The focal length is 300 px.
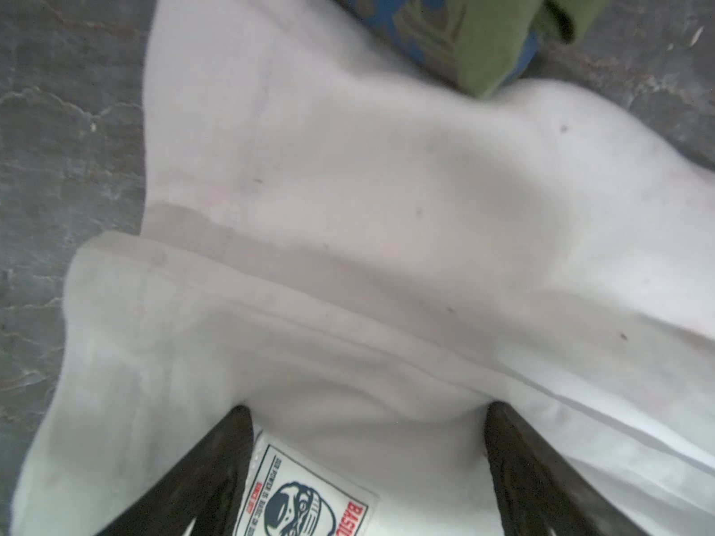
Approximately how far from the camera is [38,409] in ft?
0.332

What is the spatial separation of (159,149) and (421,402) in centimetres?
10.5

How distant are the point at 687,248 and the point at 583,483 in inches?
2.81

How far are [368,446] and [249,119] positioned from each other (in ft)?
0.330

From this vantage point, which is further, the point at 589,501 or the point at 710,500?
the point at 710,500

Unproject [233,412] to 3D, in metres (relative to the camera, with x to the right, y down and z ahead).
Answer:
(-0.036, 0.039, 0.089)

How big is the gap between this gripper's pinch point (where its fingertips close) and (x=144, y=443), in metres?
0.069

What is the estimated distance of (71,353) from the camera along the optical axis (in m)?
0.096

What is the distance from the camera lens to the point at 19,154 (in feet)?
0.298

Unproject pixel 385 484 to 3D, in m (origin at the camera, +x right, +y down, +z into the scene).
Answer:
(0.010, 0.067, 0.101)

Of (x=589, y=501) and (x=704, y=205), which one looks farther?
(x=704, y=205)

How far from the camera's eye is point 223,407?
9.7 cm

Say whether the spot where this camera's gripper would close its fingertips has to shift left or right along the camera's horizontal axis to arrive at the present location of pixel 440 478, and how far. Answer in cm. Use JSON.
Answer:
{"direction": "right", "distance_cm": 2.5}

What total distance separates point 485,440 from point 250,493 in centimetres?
7.8

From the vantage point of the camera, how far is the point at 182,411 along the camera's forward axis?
9.7 cm

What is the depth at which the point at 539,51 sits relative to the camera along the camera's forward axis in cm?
8.4

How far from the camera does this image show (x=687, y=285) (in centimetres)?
8.6

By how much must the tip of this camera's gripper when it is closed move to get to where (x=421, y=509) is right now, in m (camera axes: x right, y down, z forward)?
(0.019, 0.027, 0.006)

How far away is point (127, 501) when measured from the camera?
100mm

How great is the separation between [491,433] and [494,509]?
0.029 meters

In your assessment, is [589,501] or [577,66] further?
[577,66]

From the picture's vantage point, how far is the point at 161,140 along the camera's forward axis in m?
0.089

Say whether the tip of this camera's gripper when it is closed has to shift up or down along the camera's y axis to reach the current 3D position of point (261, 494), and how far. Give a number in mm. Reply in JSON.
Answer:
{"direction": "down", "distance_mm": 22}

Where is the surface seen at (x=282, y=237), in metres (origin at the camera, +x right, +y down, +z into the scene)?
(-0.022, -0.009, 0.090)

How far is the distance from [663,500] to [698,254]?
77 mm
